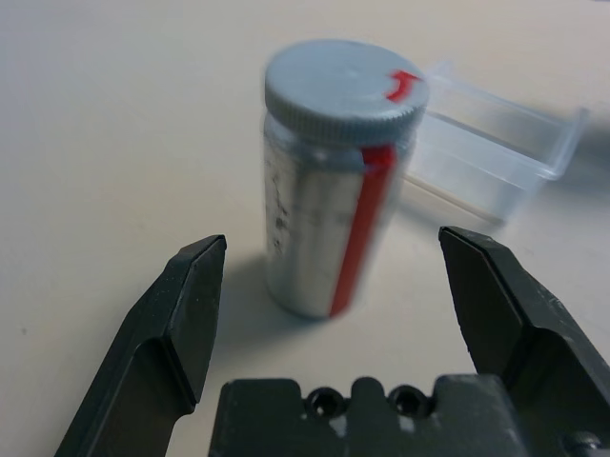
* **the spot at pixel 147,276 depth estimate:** 19 centimeters
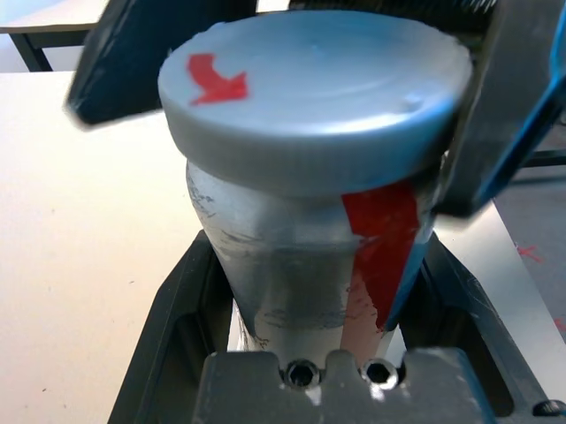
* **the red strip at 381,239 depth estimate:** 7 centimeters
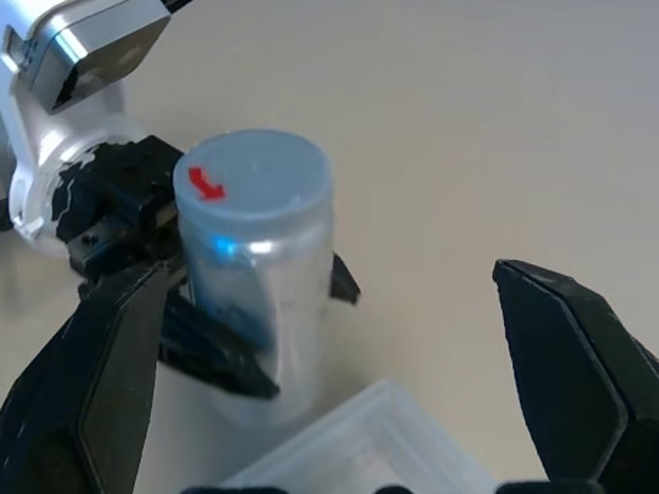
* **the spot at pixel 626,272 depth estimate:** 36 centimeters
